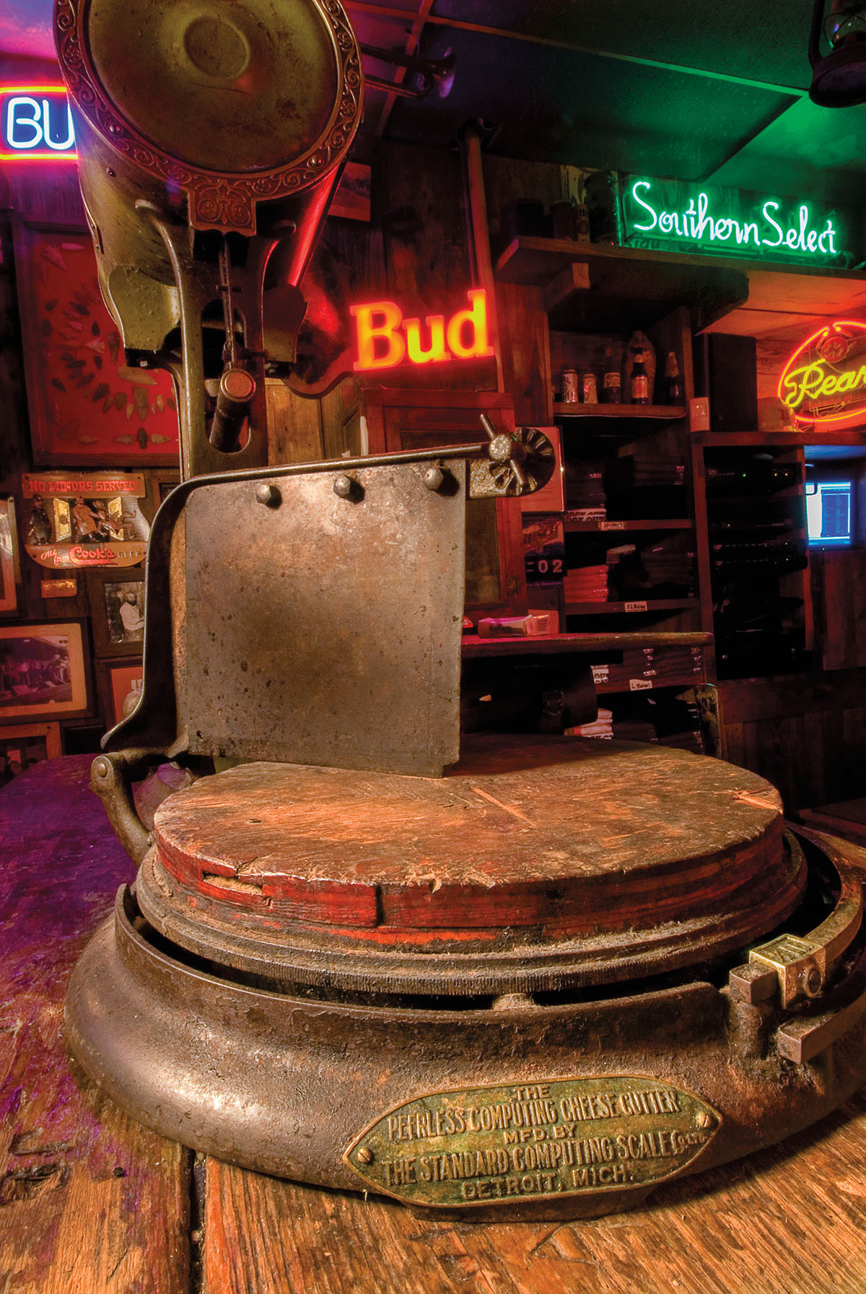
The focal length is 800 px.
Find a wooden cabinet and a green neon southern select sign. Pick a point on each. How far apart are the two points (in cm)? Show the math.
Wooden cabinet: pixel (618, 455), depth ≈ 250.3 cm
Green neon southern select sign: pixel (732, 223), depth ≈ 254.5 cm
Offset in the image plane ≈ 83.9 cm
Depth offset = 254.5 - 250.3 = 4.2 cm
Total distance = √(offset in the image plane² + depth offset²) = √(83.9² + 4.2²) = 84.0 cm
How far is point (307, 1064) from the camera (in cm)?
73.6
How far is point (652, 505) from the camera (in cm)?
243.9
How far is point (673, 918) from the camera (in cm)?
76.6
